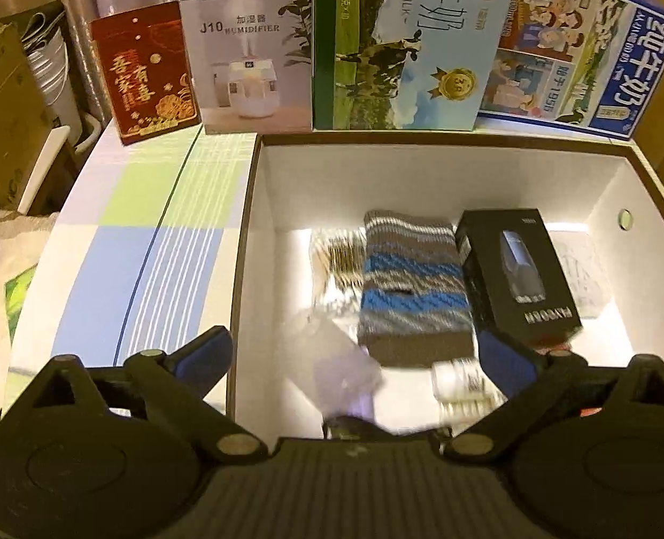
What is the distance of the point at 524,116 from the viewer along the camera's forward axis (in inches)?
18.67

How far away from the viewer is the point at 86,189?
0.402 meters

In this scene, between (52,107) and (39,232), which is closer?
(39,232)

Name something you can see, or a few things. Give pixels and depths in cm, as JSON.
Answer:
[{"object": "red gift box", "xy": [145, 77], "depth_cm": 37.9}, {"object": "small white bottle", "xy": [460, 379], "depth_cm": 29.3}, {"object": "tablecloth", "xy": [147, 226], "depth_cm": 37.6}, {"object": "striped knit cloth", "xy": [412, 280], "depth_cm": 31.3}, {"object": "pale plastic packet", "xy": [580, 269], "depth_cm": 32.6}, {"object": "blue milk carton", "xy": [580, 55], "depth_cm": 37.9}]

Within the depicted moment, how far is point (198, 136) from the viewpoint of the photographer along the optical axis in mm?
452

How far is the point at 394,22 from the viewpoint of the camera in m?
0.336

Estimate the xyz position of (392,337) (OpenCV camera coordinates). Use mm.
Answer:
(44, 51, 292)

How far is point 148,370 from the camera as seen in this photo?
0.089 m

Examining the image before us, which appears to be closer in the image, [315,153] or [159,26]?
[315,153]

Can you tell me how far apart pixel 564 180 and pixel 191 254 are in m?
0.359

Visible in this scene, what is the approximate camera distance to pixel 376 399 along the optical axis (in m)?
0.290

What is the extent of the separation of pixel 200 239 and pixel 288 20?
0.232 m

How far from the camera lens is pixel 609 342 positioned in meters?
0.308

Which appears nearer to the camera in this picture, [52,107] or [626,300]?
[626,300]

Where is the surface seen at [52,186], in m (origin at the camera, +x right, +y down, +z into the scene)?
(-0.856, -0.227, 0.973)

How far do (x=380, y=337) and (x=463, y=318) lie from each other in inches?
2.71

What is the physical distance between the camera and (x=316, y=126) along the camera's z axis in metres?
0.453

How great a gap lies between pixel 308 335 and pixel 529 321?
6.81 inches
